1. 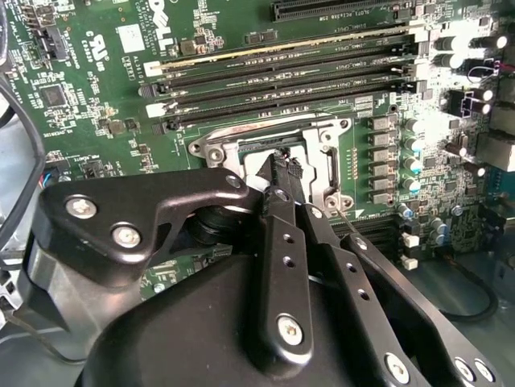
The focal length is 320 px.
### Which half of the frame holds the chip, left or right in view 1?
Left.

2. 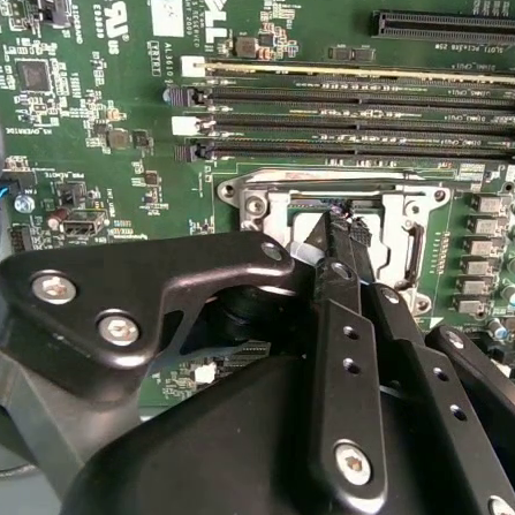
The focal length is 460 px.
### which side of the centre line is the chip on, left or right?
Left.

